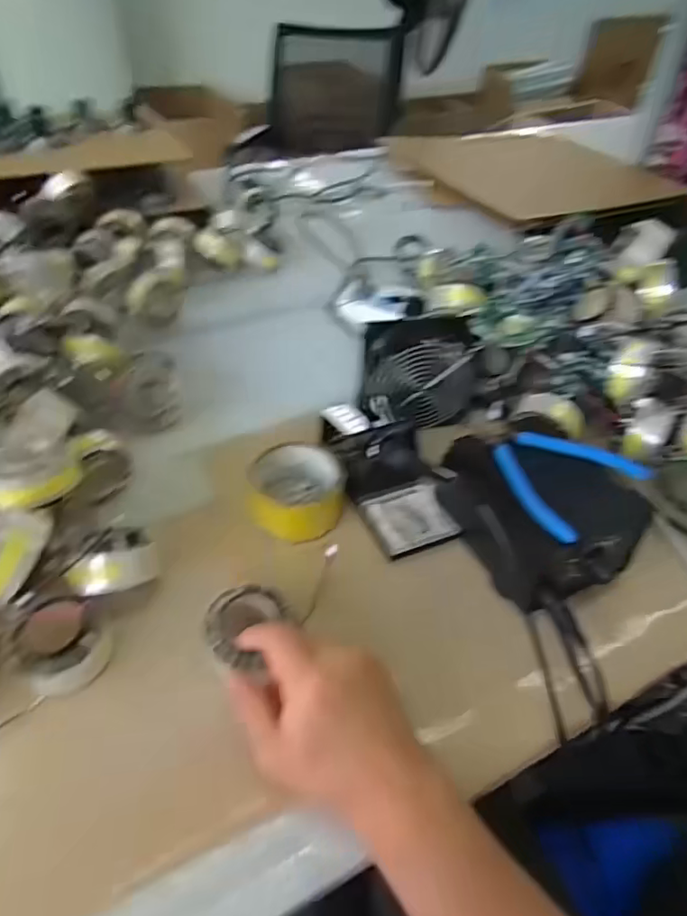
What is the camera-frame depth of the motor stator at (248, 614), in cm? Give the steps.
Edge pixels: (259, 584), (230, 670)
True size parallel to the image plane ≈ 6.5 cm
Size in the image = √((259 - 230)² + (670 - 584)²) = 91 px
Focal length ≈ 570 px
Distance = focal length · true size / size in the image = 570 · 6.5 / 91 = 40.7 cm
